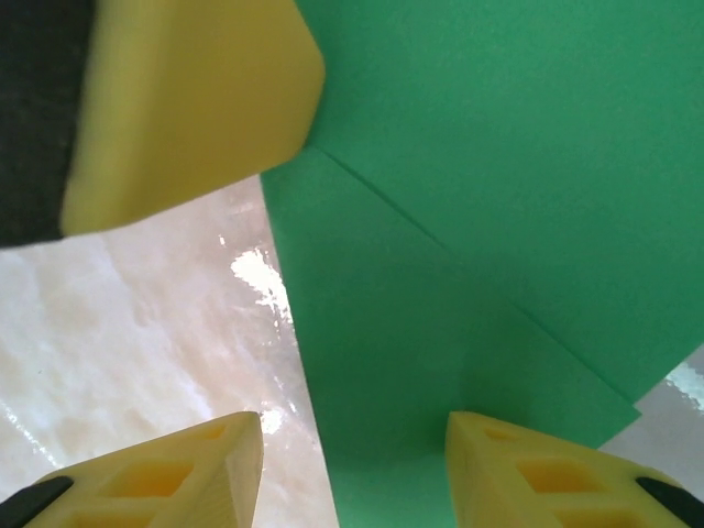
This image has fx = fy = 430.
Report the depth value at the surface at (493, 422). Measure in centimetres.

8.3 cm

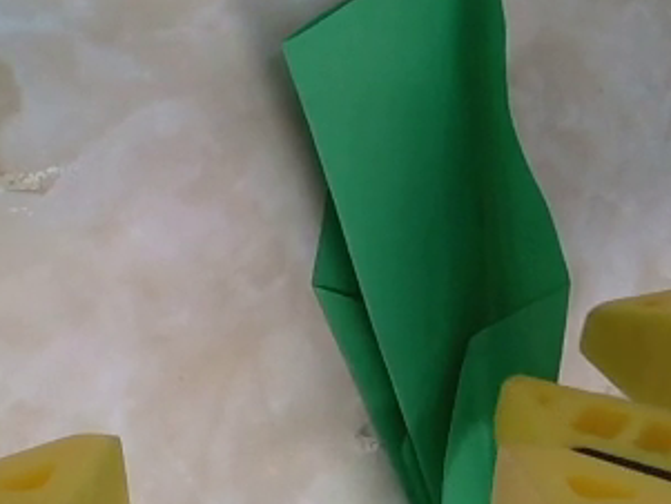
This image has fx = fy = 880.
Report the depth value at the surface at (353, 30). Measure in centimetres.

20.3 cm

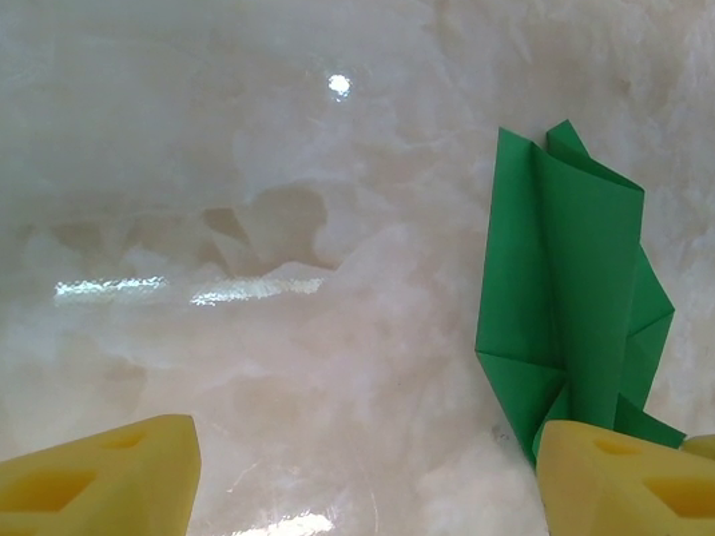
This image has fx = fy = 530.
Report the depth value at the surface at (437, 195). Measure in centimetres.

19.7 cm

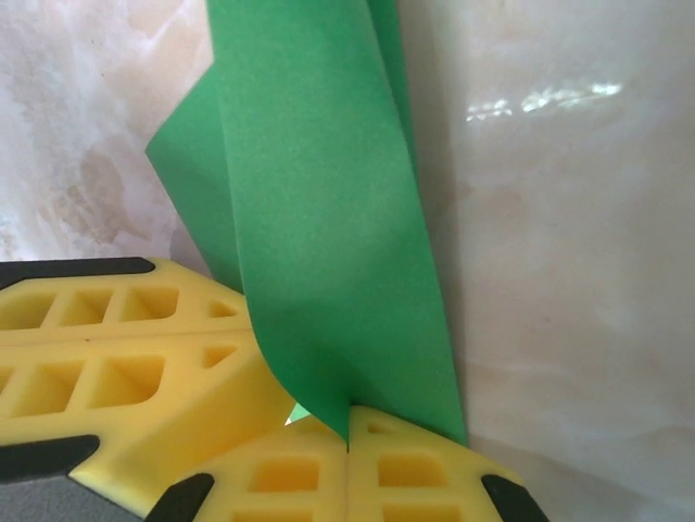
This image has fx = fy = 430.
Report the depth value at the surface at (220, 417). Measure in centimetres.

7.2 cm

